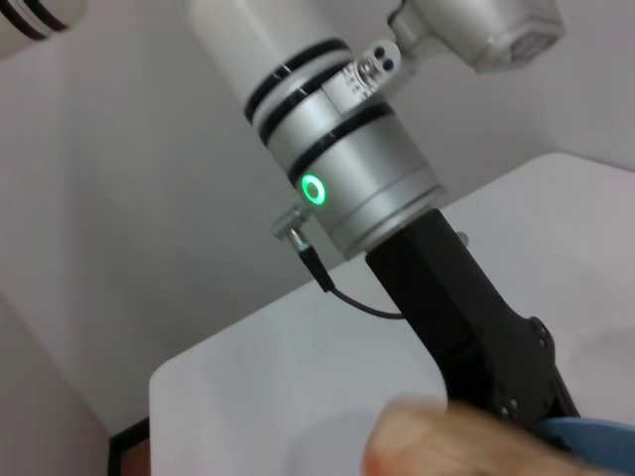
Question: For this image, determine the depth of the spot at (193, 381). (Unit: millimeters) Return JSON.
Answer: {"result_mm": 649}

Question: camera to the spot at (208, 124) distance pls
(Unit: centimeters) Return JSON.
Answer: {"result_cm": 115.0}

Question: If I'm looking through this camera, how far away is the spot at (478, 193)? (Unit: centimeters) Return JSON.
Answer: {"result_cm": 73.5}

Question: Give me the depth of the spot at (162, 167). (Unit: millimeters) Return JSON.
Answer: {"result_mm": 1218}

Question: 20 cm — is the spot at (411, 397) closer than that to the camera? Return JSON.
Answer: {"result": false}

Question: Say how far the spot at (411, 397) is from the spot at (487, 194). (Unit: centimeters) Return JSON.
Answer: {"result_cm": 32.1}

